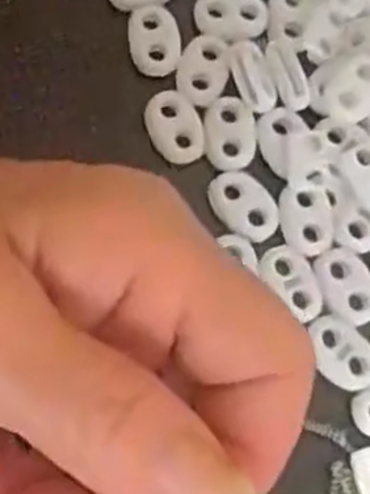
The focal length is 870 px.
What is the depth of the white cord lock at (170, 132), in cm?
25.4
